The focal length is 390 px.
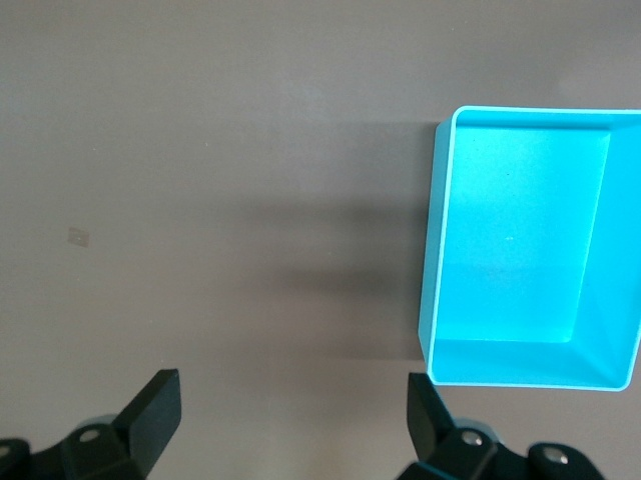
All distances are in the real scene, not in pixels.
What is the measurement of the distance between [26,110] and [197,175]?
23.4 centimetres

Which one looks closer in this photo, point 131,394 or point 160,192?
point 160,192

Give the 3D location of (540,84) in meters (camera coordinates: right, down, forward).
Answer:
(0.268, -0.194, 0.474)

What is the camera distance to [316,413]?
590 millimetres

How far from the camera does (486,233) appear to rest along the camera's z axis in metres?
0.518

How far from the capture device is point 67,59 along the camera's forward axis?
18.96 inches

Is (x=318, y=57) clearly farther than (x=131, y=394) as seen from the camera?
No

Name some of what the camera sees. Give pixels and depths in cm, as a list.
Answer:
- box (531, 245): 52.0 cm

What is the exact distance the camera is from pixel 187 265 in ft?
1.772

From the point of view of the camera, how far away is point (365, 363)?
568 millimetres

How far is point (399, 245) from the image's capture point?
526mm

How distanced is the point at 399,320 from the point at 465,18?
39.6 centimetres

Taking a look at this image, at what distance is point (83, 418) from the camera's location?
0.604m

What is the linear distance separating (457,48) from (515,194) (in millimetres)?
198

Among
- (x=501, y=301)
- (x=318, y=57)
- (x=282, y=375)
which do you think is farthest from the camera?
(x=282, y=375)

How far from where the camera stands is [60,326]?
1.862 feet

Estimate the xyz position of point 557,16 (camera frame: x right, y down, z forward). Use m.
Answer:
(0.279, -0.268, 0.457)

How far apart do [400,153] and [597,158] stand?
25.2 cm
